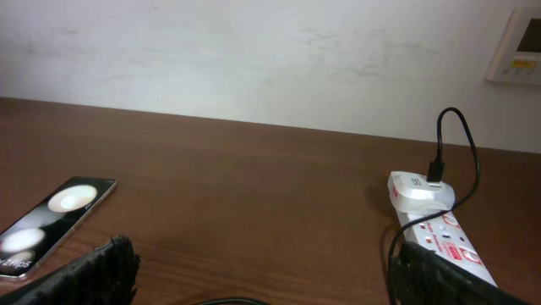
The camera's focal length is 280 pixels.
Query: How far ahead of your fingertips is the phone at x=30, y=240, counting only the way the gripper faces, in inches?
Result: 6.4
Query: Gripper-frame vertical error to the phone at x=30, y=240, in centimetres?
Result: down 14.6
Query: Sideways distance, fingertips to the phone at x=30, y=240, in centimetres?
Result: left 26.7
